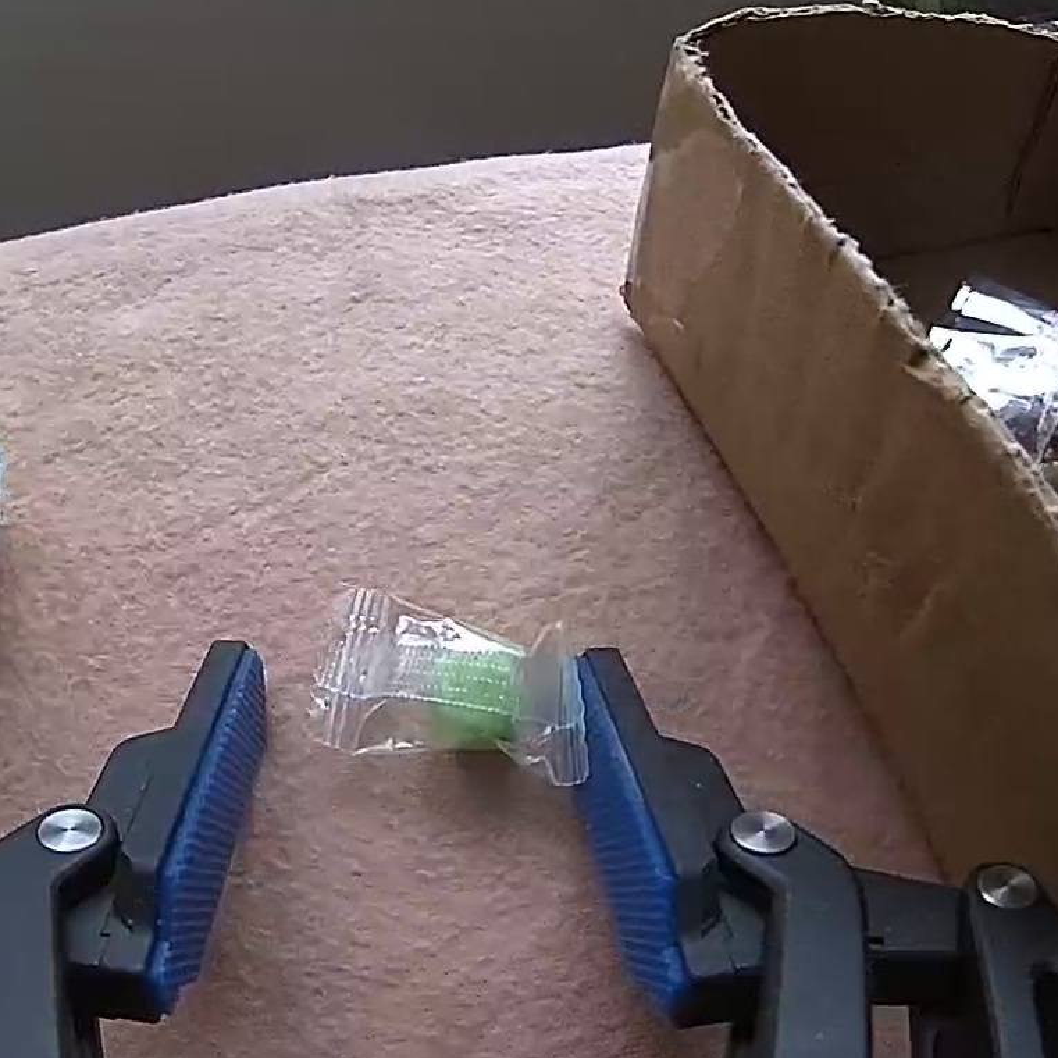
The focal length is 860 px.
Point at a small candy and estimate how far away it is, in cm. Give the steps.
Pixel: (449, 687)
Endpoints: (320, 665), (576, 704)
Apparent size = √((576 − 320)² + (704 − 665)²) = 259 px
Physical size ≈ 3.6 cm
Distance = focal length × physical size ÷ apparent size = 860 × 3.6 ÷ 259 = 12.0 cm
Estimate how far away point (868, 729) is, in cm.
11.5
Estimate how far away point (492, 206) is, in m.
0.193
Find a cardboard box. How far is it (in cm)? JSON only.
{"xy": [887, 465], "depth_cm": 9.1}
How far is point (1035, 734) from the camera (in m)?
0.071
